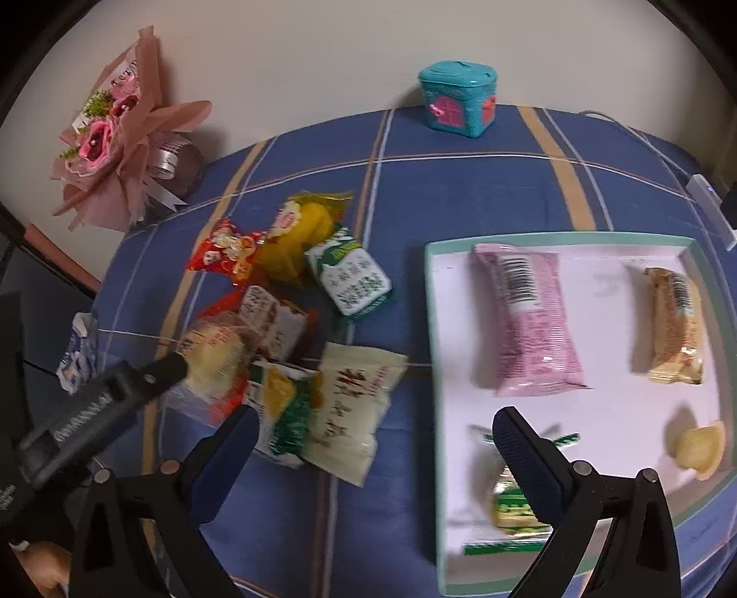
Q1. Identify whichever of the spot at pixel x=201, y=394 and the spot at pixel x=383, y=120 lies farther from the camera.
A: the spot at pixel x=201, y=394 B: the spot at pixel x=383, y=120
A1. B

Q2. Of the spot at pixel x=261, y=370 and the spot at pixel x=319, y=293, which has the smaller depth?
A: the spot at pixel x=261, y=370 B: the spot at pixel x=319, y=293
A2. A

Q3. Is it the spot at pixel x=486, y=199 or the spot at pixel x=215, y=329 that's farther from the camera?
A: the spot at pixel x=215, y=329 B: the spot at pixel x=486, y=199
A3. B

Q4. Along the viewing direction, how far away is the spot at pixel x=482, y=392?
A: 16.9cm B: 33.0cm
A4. A

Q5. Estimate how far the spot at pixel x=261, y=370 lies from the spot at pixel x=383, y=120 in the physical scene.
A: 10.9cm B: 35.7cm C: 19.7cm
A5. B

